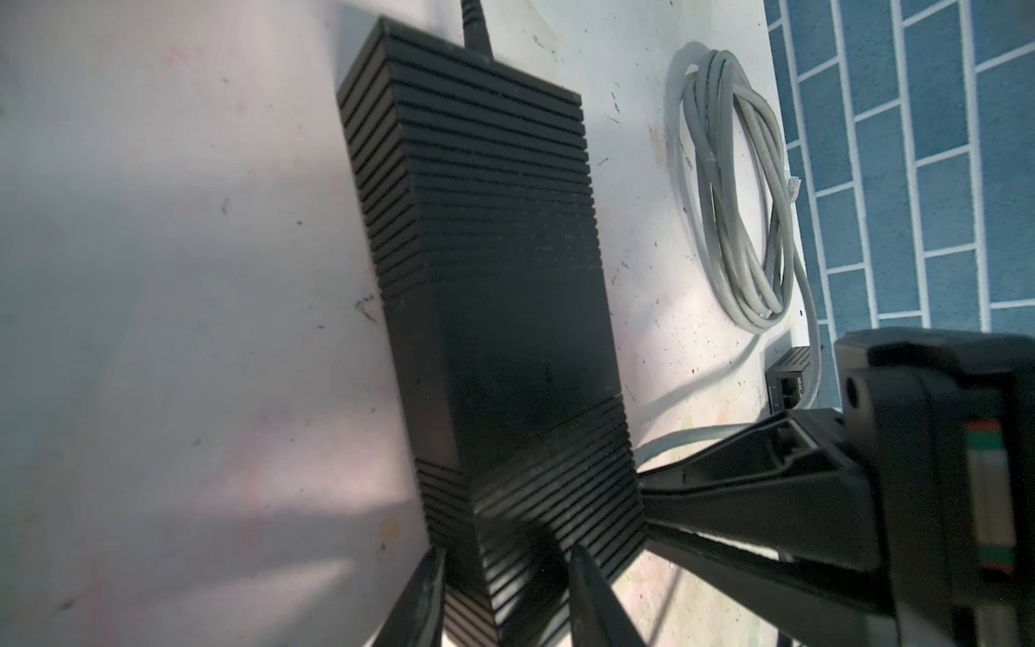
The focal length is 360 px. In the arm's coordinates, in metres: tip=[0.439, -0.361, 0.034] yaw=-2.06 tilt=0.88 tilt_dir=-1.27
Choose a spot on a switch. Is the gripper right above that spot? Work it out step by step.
Switch: at (791, 380)
Going straight down, the gripper lands at: (500, 562)
Offset right in the picture ≈ 0.307 m
Offset up in the picture ≈ 0.050 m
Picture right, in the arm's axes = (cos(yaw), sin(yaw)) = (cos(-2.06), sin(-2.06)) = (-0.470, -0.883)
Picture up, in the arm's axes = (-sin(yaw), cos(yaw)) = (0.883, -0.470)
Move = offset right · picture right + offset up · picture up = 0.307 · (-0.470, -0.883) + 0.050 · (0.883, -0.470) = (-0.100, -0.295) m
Goal = tip + move = (0.439, -0.361) + (-0.100, -0.295) = (0.339, -0.656) m
Distance to move = √((-0.100)² + (-0.295)²) = 0.311 m
Lined up (within 0.02 m)? 0.311 ≥ 0.02, so no
